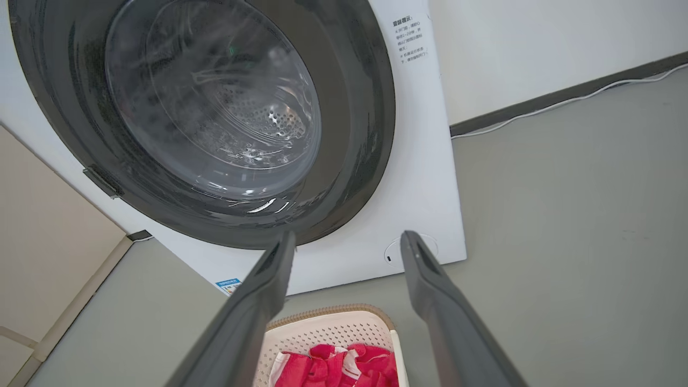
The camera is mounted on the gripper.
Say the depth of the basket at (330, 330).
45.4 centimeters

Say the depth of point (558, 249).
46.1 centimeters

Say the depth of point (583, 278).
40.9 centimeters

